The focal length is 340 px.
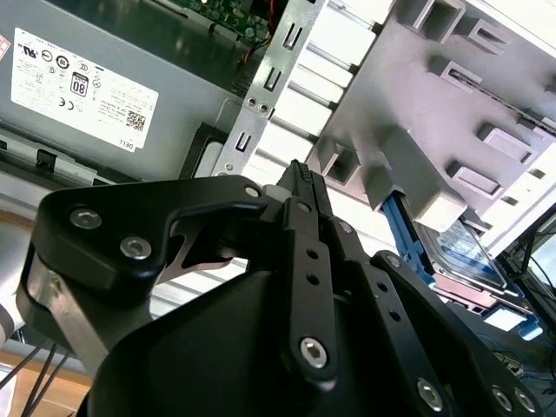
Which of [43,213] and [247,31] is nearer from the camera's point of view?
[43,213]

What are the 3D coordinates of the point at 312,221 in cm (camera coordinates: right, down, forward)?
(1.2, 0.5, 11.5)

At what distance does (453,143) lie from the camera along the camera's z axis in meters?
0.352

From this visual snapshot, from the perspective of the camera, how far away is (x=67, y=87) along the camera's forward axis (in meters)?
0.191

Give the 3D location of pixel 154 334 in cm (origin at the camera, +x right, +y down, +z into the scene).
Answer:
(-2.2, 2.3, 6.1)

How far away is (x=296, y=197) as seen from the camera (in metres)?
0.124

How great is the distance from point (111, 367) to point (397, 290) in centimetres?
8.4

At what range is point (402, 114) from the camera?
0.340m

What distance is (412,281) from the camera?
10.9 centimetres

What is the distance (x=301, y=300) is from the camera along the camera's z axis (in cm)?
7.5

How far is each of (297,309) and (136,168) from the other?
0.176 metres

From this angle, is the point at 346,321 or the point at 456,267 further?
the point at 456,267

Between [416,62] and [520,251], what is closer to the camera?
[416,62]

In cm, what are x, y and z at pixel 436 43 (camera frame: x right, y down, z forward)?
(14.3, -14.6, 30.4)

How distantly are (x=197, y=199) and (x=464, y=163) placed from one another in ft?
1.137

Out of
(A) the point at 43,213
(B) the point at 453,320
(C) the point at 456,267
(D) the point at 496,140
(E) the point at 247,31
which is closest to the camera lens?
(A) the point at 43,213

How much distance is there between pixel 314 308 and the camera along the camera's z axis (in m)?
0.074

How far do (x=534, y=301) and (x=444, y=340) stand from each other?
1.190 metres

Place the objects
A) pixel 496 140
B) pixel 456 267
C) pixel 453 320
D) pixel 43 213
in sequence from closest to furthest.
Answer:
pixel 43 213 → pixel 453 320 → pixel 456 267 → pixel 496 140

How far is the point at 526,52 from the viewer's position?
0.997 ft

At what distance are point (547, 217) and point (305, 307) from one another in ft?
4.387

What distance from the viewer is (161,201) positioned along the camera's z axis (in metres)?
0.090

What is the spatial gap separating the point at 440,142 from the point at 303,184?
268mm
